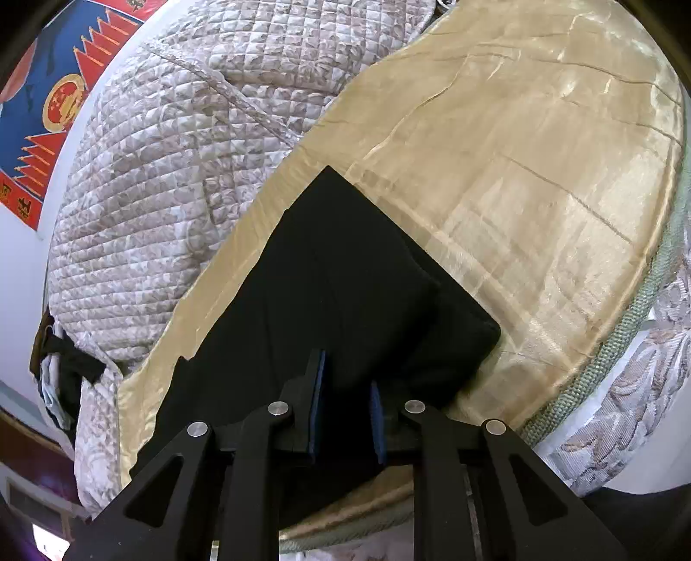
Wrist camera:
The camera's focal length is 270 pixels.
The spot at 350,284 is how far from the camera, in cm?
12.4 cm
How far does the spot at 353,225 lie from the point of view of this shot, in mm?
143 mm
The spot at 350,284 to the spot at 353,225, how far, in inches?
1.5 in
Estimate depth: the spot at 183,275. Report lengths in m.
0.499 m
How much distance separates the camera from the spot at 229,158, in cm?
43.2 cm
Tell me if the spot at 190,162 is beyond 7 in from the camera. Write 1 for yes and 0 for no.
1
